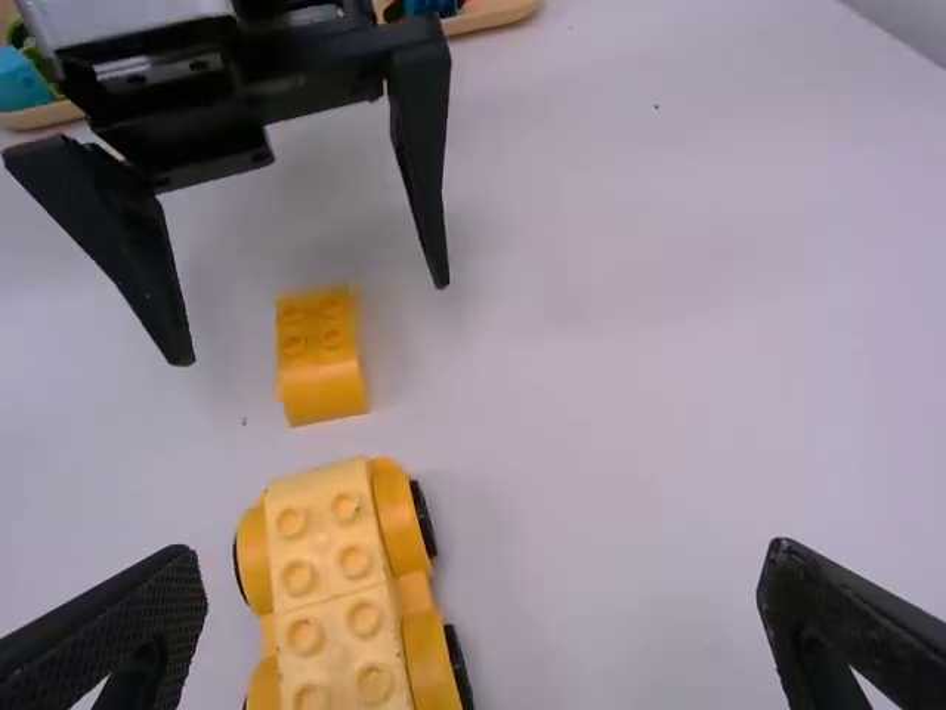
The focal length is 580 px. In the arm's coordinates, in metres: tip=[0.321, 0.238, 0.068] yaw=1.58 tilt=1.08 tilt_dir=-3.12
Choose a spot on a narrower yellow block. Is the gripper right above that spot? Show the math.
Narrower yellow block: at (320, 385)
Spot straight below the gripper: (490, 671)
Offset right in the picture ≈ -0.064 m
Offset up in the picture ≈ 0.096 m
Picture right, in the arm's axes = (cos(yaw), sin(yaw)) = (cos(1.58), sin(1.58)) = (-0.009, 1.000)
Picture up, in the arm's axes = (-sin(yaw), cos(yaw)) = (-1.000, -0.009)
Move = offset right · picture right + offset up · picture up = -0.064 · (-0.009, 1.000) + 0.096 · (-1.000, -0.009) = (-0.095, -0.065) m
Goal = tip + move = (0.321, 0.238) + (-0.095, -0.065) = (0.226, 0.173) m
Length of the move = √((-0.095)² + (-0.065)²) = 0.115 m
Lined up (within 0.02 m)? 0.115 ≥ 0.02, so no
